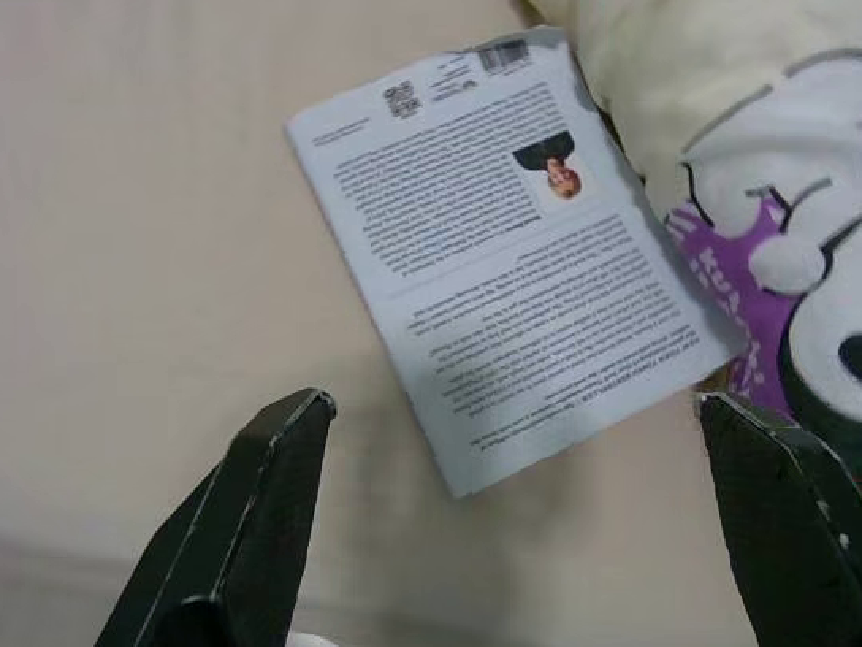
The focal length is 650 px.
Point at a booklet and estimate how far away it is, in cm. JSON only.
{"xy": [537, 306], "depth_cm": 28.8}
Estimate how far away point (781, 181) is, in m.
0.225
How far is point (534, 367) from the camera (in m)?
0.281
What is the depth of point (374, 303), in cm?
28.6
